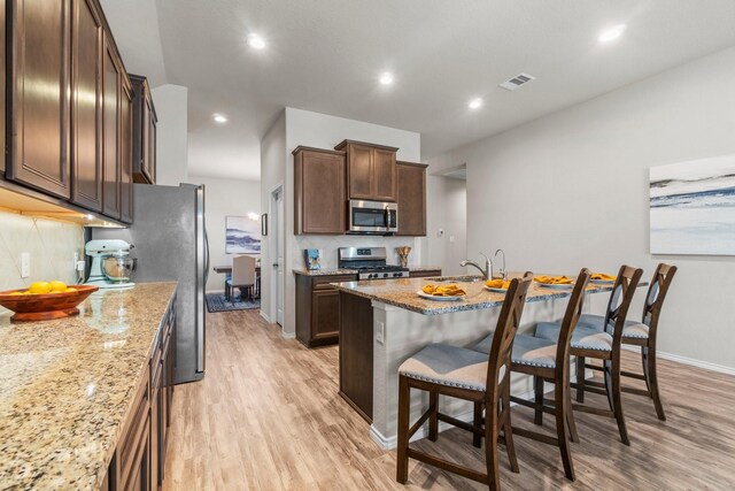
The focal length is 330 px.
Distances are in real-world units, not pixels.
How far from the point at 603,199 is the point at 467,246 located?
7.45ft

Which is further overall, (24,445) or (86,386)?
(86,386)

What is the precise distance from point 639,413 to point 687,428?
9.6 inches

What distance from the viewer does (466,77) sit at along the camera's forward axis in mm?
3617

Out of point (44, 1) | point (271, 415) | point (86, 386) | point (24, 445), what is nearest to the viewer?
point (24, 445)

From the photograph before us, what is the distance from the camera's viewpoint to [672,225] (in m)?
3.38

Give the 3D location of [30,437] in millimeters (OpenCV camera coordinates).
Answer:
(-530, 301, 526)

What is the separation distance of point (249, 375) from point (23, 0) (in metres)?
2.87

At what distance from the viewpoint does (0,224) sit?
138 cm

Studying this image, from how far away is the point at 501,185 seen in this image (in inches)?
209

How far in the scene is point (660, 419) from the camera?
2240 mm

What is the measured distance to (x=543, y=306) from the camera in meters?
2.70

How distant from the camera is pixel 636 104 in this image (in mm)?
3697

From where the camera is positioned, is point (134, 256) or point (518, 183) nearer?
point (134, 256)

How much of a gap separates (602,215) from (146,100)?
4.89m

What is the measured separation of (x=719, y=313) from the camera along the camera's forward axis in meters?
3.14

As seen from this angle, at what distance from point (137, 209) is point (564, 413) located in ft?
10.8

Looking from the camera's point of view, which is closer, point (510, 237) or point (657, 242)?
point (657, 242)

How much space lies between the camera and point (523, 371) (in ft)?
5.75

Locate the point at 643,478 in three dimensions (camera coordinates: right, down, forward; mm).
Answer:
(1402, 1183, 1700)

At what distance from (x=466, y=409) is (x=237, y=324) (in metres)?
3.86

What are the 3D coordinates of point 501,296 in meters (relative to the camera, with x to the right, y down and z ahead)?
(0.75, 0.28, 1.89)

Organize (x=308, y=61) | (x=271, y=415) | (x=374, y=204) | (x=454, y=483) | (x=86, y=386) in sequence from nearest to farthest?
(x=86, y=386) < (x=454, y=483) < (x=271, y=415) < (x=308, y=61) < (x=374, y=204)
